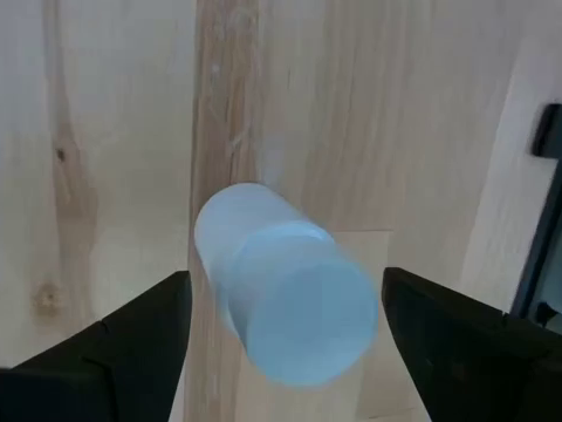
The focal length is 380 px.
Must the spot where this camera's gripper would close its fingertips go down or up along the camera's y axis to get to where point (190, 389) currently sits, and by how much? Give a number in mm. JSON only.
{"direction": "down", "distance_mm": 65}

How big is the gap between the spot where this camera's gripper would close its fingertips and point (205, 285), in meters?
0.065

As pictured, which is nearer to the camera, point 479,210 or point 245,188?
point 245,188

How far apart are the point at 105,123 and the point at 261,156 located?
61mm

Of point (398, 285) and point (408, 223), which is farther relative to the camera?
point (408, 223)

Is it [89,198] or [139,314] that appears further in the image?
[89,198]

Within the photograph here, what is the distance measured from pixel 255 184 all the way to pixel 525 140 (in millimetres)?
147

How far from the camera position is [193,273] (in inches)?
6.30

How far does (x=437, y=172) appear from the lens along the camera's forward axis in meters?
0.191

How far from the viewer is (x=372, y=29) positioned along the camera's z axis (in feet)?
0.519

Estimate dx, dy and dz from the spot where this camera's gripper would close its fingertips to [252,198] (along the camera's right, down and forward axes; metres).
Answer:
(-0.012, -0.025, 0.030)

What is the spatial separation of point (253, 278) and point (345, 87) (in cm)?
10.1

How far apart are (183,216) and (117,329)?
0.087 meters

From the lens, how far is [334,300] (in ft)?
0.298

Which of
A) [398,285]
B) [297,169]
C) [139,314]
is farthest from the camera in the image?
[297,169]

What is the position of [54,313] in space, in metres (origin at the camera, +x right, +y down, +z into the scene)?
(-0.091, 0.041, 0.143)

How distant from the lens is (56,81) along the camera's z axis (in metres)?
0.122

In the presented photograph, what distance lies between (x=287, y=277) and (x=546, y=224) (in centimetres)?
20.3

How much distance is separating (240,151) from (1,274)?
0.102 meters

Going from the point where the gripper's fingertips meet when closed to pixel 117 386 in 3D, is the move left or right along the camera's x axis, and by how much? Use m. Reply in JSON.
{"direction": "left", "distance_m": 0.027}

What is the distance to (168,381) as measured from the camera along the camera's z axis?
0.082 m

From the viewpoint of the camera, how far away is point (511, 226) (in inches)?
8.67

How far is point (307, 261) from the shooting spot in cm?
8.9

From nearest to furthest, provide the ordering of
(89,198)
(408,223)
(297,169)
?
(89,198) → (297,169) → (408,223)

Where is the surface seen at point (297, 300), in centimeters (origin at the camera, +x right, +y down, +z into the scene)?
(0.4, 2.1, 8.9)

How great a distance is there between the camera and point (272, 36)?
0.144 meters

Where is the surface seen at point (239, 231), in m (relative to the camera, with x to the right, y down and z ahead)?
(-0.013, 0.006, 0.118)
